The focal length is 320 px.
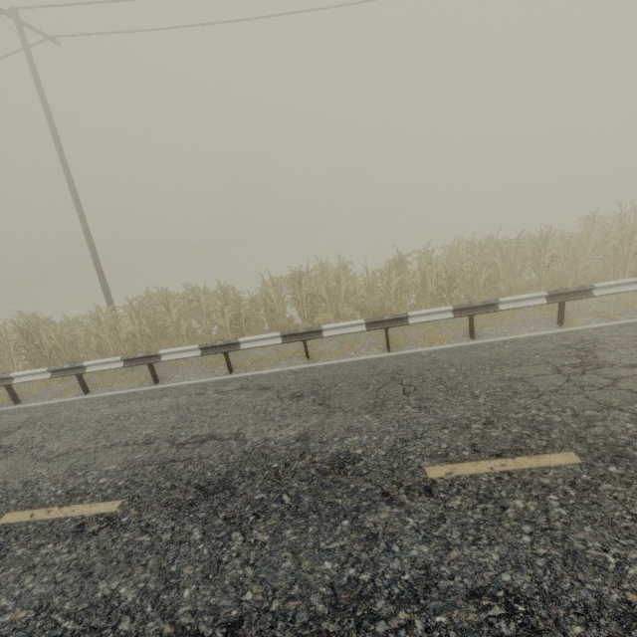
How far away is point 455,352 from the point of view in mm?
6867

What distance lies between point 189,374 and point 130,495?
435 centimetres

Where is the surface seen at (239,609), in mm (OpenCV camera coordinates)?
(-722, 2656, 2906)

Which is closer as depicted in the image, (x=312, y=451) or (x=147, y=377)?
(x=312, y=451)

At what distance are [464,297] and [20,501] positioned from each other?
1233 cm

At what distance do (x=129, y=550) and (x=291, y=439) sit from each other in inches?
91.3

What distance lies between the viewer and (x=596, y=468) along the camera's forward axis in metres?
3.61

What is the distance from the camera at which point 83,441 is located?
5969 mm

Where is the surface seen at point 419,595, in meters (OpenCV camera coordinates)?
(0.88, 2.41, 2.77)

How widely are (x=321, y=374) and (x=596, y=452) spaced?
14.9 ft

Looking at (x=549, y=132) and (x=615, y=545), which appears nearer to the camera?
(x=615, y=545)

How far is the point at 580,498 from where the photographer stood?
3.32 meters

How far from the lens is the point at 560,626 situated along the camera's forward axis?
2.43 m

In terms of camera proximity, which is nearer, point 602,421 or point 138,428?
point 602,421

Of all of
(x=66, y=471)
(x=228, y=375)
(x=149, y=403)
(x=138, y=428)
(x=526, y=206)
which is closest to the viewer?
(x=66, y=471)

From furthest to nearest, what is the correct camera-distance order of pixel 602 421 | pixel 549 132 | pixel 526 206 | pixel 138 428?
pixel 549 132 → pixel 526 206 → pixel 138 428 → pixel 602 421

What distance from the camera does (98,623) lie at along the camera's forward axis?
9.84 feet

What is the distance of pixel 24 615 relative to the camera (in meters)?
3.18

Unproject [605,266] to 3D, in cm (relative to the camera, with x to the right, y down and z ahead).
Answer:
(960, -175, 1065)

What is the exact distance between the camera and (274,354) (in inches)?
351
